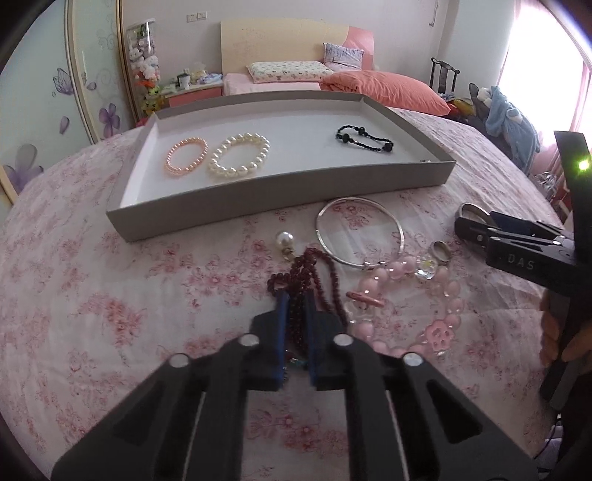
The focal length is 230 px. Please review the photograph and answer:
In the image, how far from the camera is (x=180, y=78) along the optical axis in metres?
1.340

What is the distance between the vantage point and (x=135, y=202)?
0.167 m

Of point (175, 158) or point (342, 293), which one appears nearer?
point (342, 293)

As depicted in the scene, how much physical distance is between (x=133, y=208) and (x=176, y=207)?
32 millimetres

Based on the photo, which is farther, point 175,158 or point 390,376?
point 175,158

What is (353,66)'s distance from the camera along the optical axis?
5.412 feet

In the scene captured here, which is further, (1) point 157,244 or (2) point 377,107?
(2) point 377,107

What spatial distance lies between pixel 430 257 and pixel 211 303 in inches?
6.11

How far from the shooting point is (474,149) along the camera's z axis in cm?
32.6

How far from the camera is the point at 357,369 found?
63 mm

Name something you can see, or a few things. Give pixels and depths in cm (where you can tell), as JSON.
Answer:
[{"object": "pink bead bracelet", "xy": [407, 307]}, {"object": "dark red bead strand", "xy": [300, 274]}, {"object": "pink pearl bracelet", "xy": [185, 158]}, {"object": "thin silver bangle", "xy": [359, 231]}, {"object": "small ring", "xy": [440, 252]}, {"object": "grey tray", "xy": [259, 202], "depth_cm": 16.0}]

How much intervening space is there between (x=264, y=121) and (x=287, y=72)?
1570 mm

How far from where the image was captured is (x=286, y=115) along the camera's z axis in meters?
0.287

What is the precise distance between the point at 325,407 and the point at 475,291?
0.475 feet

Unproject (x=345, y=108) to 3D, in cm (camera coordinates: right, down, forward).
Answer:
(8.1, -21.5, 31.7)

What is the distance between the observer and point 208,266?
14.1cm

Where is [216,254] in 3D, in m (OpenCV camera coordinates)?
(-0.053, 0.009, 0.147)

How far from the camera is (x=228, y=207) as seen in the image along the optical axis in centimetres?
15.4
